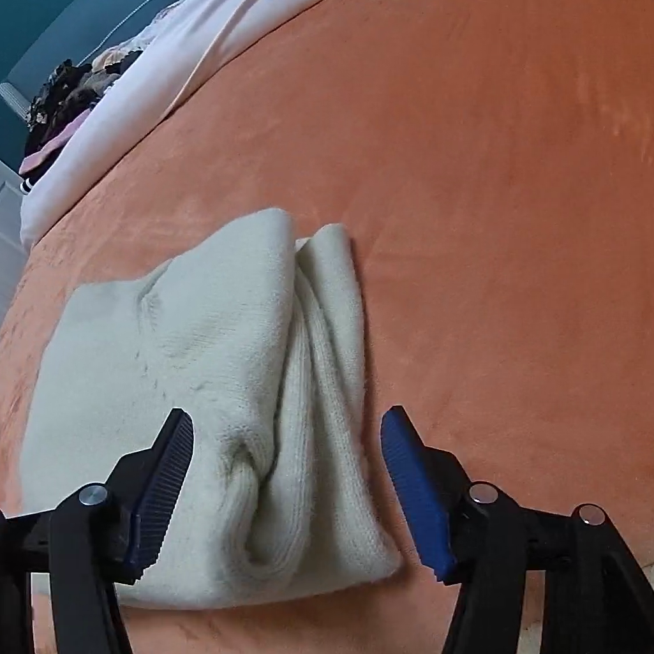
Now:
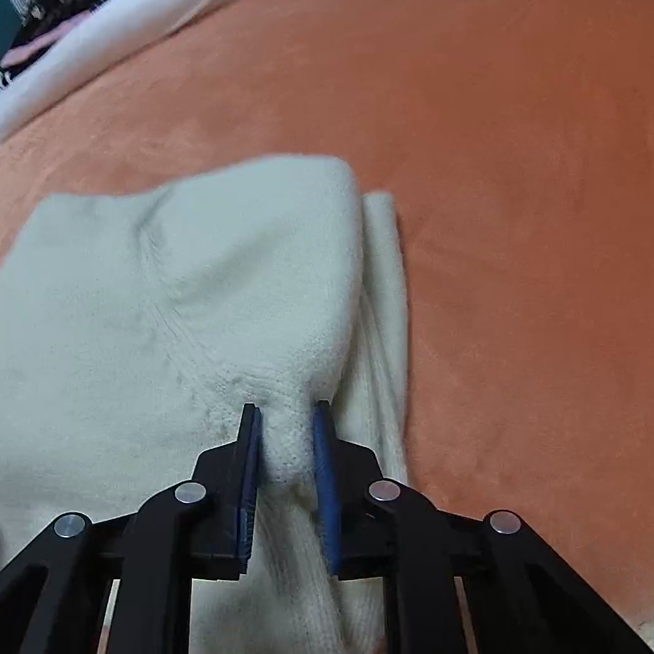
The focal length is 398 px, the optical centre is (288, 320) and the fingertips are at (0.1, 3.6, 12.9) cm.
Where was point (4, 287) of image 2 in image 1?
[48, 369]
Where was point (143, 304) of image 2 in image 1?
[143, 359]
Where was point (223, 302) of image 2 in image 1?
[197, 346]
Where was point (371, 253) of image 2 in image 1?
[319, 278]
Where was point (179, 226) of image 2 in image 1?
[170, 292]
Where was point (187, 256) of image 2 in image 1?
[173, 314]
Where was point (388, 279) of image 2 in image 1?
[341, 290]
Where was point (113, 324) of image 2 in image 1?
[124, 381]
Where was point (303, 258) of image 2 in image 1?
[246, 298]
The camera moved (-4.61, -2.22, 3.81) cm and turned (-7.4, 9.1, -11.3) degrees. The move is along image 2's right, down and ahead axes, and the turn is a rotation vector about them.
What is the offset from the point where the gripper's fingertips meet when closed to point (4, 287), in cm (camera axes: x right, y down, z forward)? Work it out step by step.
Match in image 1: (48, 369)
Lens distortion: too large to triangulate
Depth: about 21.7 cm
Right of the camera: about -19.1 cm
Down from the camera: about -2.2 cm
From the fingertips = (right, down, depth) - fingertips = (-19.1, -2.2, 21.7) - (0.1, 3.6, 12.9) = (-19.2, -5.8, 8.8) cm
If I closed now, would that point be between the fingertips? no
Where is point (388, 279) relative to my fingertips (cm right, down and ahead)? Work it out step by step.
Match in image 1: (341, 290)
Lens distortion: small
Corrected for the turn = (341, 290) rotated by (7.4, -9.1, 11.3) degrees = (288, 243)
Disparity in x = 288 - 388 = -100 px
Pixels from centre = 288 - 288 = 0 px
Depth = (focal length * move right - pixels from centre * move ahead) / disparity = (398 * (-4.61) - 0 * 3.81) / (-100) = (-1834.78 - 0) / (-100) = -1834.78 / (-100) = 18.3 cm
Right of the camera: about 4.8 cm
Down from the camera: about -1.9 cm
From the fingertips = (right, down, depth) - fingertips = (4.8, -1.9, 18.3) - (0.1, 3.6, 12.9) = (4.7, -5.5, 5.4) cm
If I closed now, would that point be between the fingertips? no
